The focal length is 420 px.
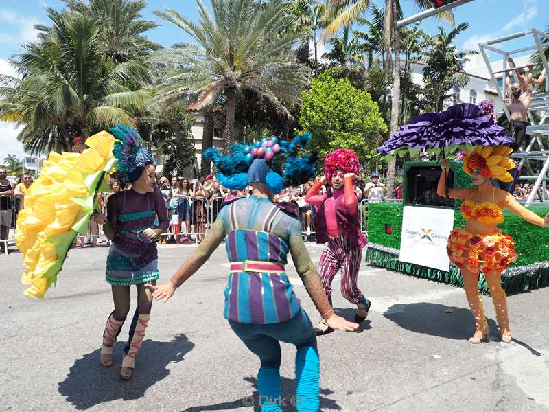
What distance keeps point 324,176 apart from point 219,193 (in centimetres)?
794

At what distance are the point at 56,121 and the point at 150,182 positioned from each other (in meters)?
19.7

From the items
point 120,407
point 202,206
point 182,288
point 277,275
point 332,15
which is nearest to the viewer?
point 277,275

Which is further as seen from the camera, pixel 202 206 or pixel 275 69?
pixel 275 69

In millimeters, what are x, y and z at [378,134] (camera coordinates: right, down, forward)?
(5444, -3755, 22188)

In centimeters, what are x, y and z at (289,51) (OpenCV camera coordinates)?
(84, -836, 2300)

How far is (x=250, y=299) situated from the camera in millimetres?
2391

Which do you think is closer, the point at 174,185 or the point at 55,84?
the point at 174,185

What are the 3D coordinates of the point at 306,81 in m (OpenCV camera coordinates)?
(1.52, -5.93, 20.19)

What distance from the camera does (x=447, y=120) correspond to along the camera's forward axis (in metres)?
4.06

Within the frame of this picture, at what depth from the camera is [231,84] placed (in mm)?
18062

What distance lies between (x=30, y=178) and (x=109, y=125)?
32.8 feet

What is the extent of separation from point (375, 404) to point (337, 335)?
1.46m

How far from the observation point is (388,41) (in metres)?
17.8

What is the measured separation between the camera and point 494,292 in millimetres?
4324

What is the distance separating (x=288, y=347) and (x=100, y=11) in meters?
31.2

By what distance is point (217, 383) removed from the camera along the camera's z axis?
11.1 feet

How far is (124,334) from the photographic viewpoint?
4594 millimetres

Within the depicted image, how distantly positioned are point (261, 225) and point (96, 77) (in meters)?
20.8

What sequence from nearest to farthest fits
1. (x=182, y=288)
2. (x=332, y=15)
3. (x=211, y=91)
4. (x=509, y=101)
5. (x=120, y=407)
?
1. (x=120, y=407)
2. (x=182, y=288)
3. (x=509, y=101)
4. (x=211, y=91)
5. (x=332, y=15)

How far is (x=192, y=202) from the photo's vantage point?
38.6ft

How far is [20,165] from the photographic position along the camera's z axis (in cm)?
7862

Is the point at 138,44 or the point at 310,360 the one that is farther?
the point at 138,44
